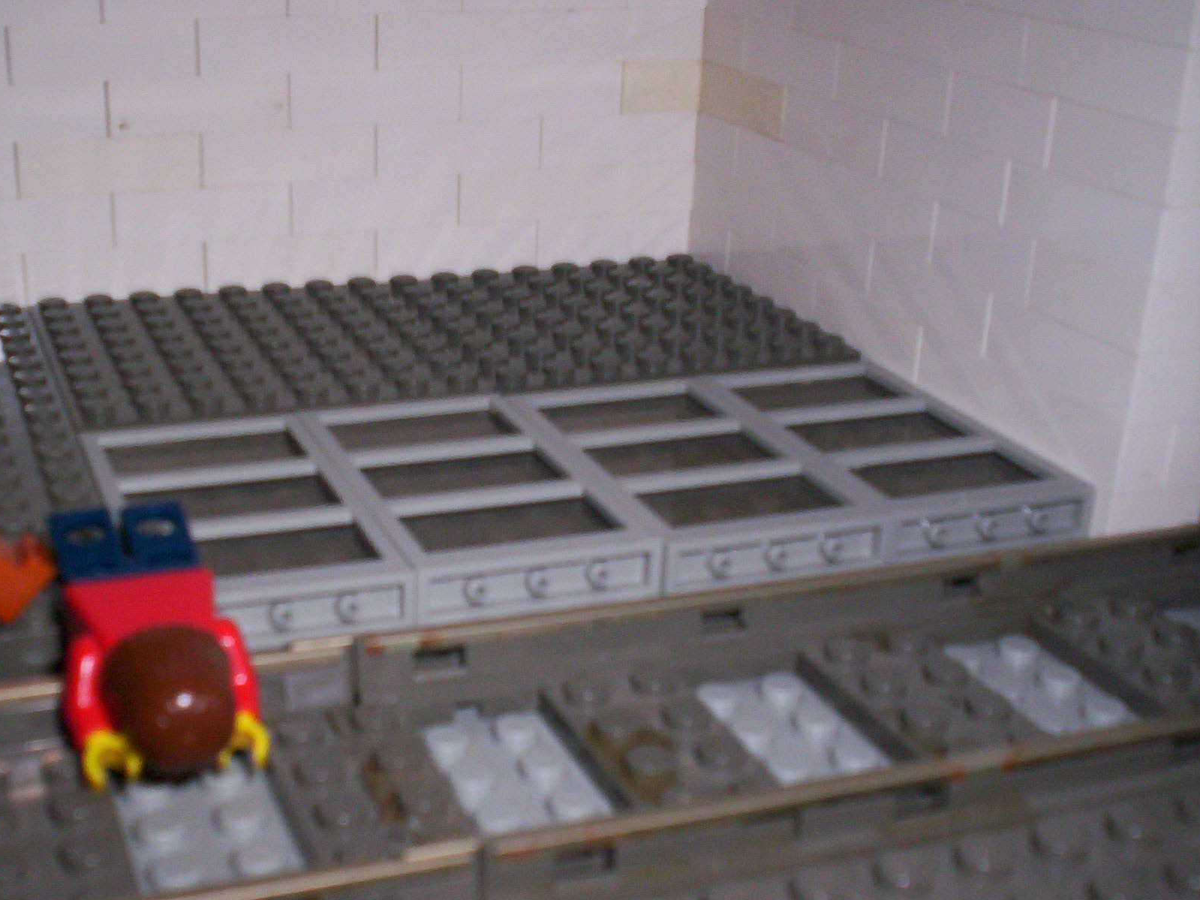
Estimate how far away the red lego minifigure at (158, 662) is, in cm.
17.3
